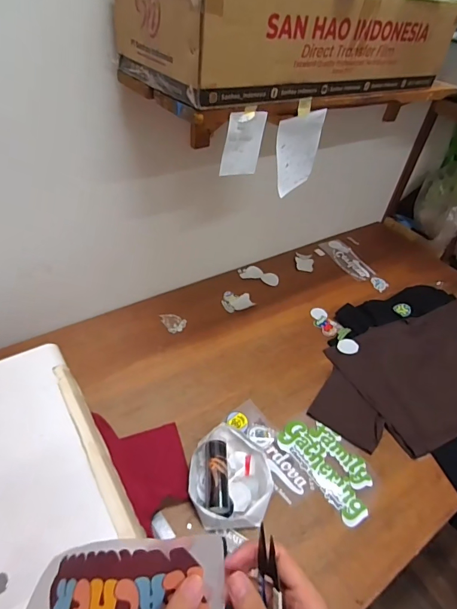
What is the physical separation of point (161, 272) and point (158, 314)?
136mm

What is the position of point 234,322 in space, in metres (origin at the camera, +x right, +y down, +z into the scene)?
(0.019, 0.054, 1.171)

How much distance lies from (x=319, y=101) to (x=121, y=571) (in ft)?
2.415

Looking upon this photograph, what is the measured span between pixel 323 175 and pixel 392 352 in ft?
2.238

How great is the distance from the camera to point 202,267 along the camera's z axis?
1.253 m

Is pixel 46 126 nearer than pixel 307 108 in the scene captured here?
No

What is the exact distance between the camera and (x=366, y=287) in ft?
4.516

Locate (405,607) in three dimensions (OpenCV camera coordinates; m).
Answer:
(0.631, 1.079, 1.392)

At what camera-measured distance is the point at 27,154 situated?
2.603 feet

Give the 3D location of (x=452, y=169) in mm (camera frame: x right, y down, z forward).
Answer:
(933, -564, 1580)

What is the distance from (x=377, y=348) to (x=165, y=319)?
637mm

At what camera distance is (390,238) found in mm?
1635

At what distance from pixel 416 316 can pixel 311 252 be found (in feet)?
1.500

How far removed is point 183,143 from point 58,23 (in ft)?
1.247

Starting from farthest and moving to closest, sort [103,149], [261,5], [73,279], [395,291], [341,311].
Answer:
[395,291]
[341,311]
[73,279]
[103,149]
[261,5]

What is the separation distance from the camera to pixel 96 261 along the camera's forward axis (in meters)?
1.060

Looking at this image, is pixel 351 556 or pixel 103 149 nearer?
pixel 351 556

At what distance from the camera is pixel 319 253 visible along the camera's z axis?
150.4cm

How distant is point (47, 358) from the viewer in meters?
0.773

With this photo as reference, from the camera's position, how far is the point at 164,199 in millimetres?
1064

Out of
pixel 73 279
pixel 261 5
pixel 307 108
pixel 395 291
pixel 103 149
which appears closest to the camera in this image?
pixel 261 5

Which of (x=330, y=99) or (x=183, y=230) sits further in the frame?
(x=183, y=230)

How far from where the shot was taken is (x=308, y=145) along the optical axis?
0.741 metres
